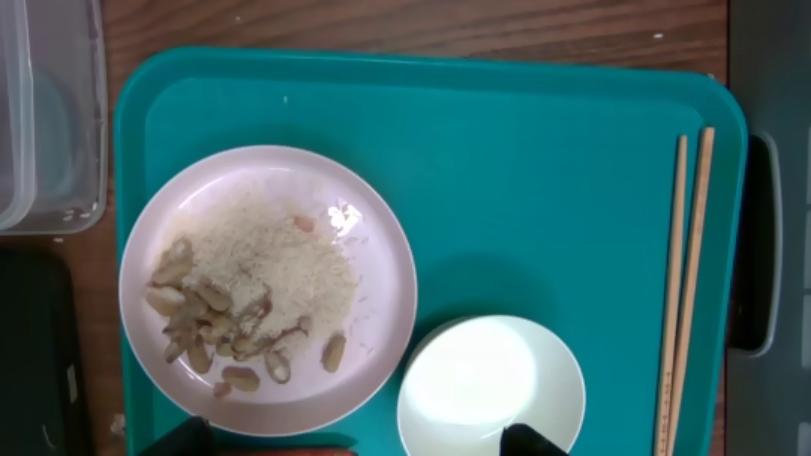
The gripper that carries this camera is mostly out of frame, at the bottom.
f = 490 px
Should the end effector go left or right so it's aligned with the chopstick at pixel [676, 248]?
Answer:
Right.
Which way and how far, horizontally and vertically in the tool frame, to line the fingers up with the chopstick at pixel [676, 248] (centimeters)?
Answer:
Right: 22.3 cm and down: 6.3 cm.
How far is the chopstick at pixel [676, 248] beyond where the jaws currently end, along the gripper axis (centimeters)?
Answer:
About 24.2 cm.
